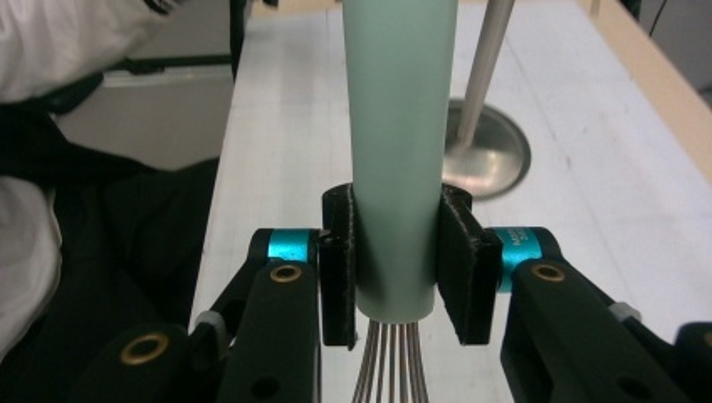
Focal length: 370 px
Operator: How far does the camera sit from the pale green handle at (395, 143)? Round it. Answer in a sentence.
Robot: The picture puts the pale green handle at (395, 143) at a depth of 0.08m.
Operator: what's the gap in depth from pixel (430, 86) to pixel (650, 237)
Round it. Answer in a sentence.
Robot: The camera's distance to pixel (650, 237) is greater than its distance to pixel (430, 86) by 0.25m.
Operator: depth from camera for pixel (341, 108)
Round it. Answer in a sentence.
Robot: From where the picture was taken, pixel (341, 108) is about 0.44m away.
